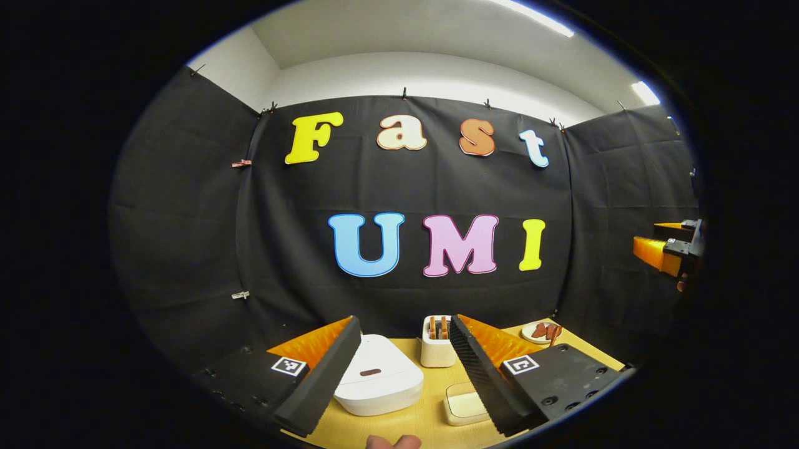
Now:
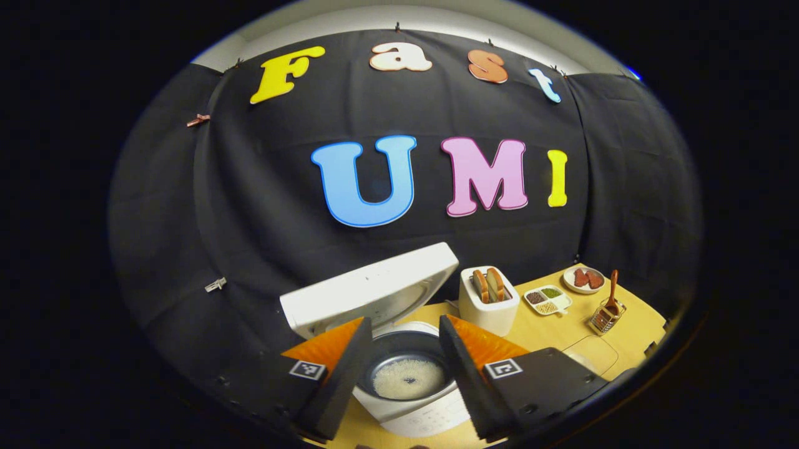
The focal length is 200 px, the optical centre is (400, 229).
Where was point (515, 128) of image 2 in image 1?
[493, 201]
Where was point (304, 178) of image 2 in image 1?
[322, 233]
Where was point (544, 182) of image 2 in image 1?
[516, 250]
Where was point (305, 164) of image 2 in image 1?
[323, 225]
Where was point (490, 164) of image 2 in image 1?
[463, 238]
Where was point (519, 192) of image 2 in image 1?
[488, 260]
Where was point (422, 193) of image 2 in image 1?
[405, 257]
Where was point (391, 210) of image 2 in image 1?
[380, 267]
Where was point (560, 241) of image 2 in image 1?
[533, 299]
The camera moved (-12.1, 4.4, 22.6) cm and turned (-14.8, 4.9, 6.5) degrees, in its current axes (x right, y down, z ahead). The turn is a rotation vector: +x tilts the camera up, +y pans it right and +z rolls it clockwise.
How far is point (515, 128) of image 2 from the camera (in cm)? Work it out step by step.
Match in image 1: (493, 201)
Lens distortion: too large to triangulate
Depth by eye ≈ 59.6 cm
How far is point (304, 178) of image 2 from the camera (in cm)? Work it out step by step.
Match in image 1: (322, 233)
Lens distortion: too large to triangulate
Depth by eye ≈ 54.7 cm
